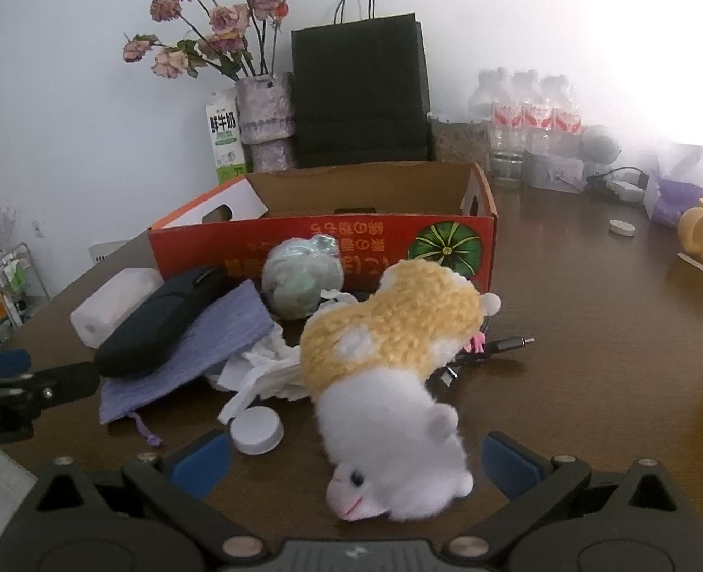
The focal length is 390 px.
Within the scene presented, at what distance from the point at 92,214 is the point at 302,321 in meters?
1.265

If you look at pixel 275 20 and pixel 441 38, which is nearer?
pixel 275 20

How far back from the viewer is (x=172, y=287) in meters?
0.301

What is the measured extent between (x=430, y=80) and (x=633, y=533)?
2.714 ft

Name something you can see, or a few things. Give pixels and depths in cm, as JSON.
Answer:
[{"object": "small white lid", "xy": [620, 226], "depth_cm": 43.1}, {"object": "yellow-and-white plush hamster", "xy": [392, 376], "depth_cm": 16.9}, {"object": "wrapped greenish ball", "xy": [303, 279], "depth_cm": 27.7}, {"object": "white cap", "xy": [255, 429], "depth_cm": 19.7}]

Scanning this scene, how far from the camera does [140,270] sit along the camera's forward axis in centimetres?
34.5

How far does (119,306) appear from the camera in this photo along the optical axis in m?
0.302

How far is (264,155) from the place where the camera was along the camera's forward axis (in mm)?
783

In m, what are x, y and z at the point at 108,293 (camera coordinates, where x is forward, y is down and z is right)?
(0.317, -0.001, -0.232)

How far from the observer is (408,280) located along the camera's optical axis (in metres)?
0.196

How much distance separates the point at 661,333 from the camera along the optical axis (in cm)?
24.7

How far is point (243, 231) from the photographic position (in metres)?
0.327

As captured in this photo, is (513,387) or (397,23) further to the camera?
(397,23)

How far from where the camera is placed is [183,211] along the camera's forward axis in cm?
40.9

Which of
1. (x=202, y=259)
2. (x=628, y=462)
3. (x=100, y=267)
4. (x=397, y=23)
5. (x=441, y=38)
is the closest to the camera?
(x=628, y=462)

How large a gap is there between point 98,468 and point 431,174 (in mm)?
479

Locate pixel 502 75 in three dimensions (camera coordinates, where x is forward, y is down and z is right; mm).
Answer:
(635, -423, 288)

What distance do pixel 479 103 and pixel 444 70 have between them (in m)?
0.099
